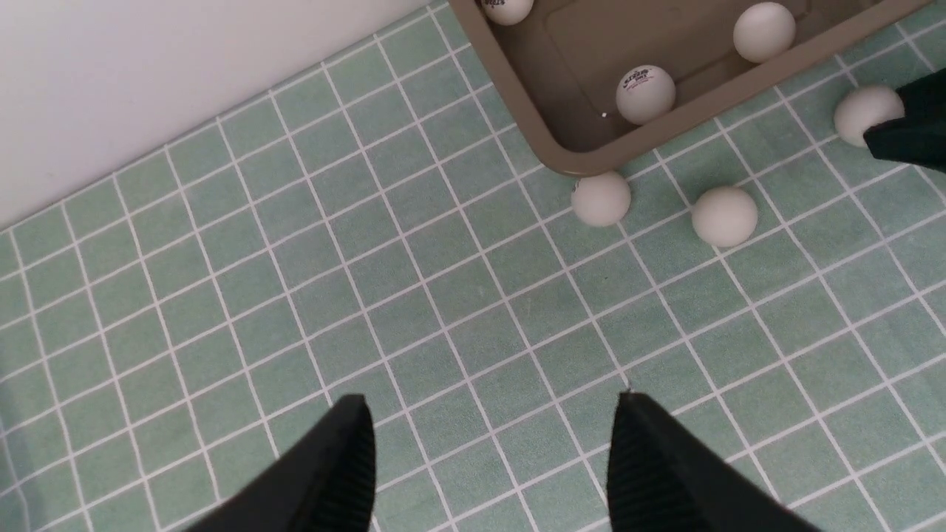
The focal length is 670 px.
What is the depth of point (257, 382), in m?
0.483
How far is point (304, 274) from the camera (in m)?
0.499
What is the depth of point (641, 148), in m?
0.388
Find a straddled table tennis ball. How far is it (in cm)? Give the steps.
Position in the image: (724, 213)
Edges: (717, 187), (732, 245)
Size in the image = √((732 - 717)² + (245 - 187)²) = 60 px
Physical size ≈ 3.9 cm
Depth = focal length × physical size / size in the image = 670 × 3.9 / 60 = 43.5 cm
